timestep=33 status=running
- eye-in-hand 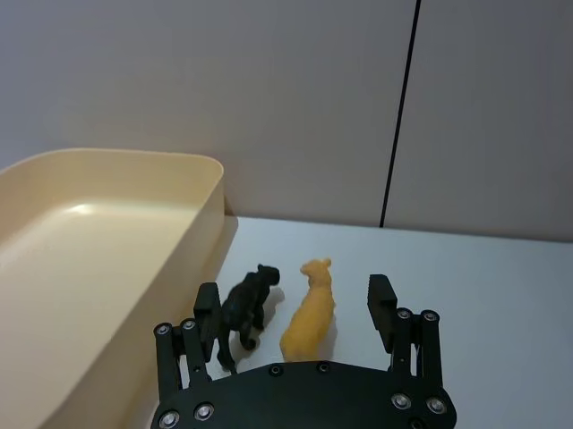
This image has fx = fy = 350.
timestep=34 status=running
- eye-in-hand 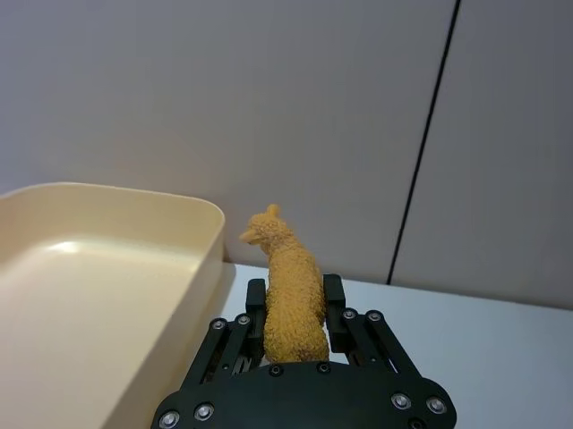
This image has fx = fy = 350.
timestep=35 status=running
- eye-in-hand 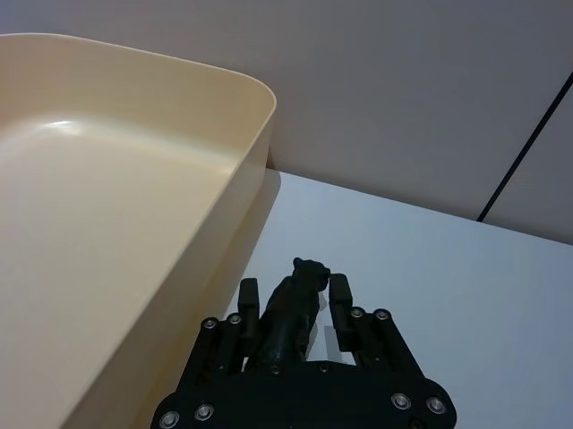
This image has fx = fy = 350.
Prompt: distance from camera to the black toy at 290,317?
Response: 15.3 centimeters.

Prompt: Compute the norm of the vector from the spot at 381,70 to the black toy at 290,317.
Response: 19.9 centimeters.

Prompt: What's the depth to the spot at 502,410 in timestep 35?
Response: 20.5 centimeters.

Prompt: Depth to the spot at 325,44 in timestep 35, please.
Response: 25.8 centimeters.

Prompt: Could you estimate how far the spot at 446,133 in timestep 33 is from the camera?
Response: 39.1 centimeters.

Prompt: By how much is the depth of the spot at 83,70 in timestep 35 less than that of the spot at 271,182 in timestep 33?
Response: 14.7 centimeters.

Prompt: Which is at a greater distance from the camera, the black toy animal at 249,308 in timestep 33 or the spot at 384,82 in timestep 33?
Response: The spot at 384,82 in timestep 33.

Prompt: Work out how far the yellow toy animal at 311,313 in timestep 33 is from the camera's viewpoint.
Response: 26.3 centimeters.

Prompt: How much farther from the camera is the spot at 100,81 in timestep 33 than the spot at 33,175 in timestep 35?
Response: 11.7 centimeters.

